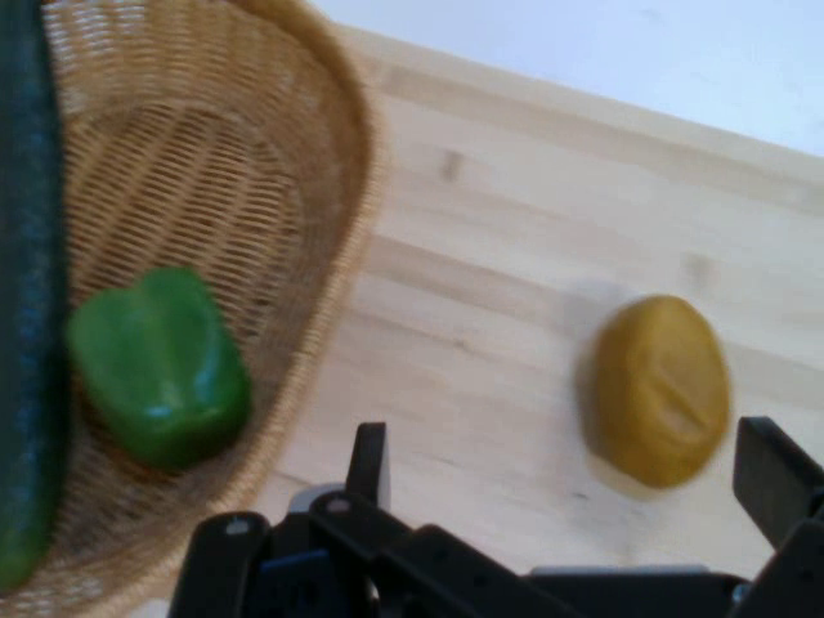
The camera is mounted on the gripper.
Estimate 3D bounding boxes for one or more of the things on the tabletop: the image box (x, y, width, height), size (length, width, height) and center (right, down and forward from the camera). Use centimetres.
1. yellow potato: [594, 296, 136, 192]; [8.3, 5.2, 5.6]; [11.5, 4.4, 37.6] cm

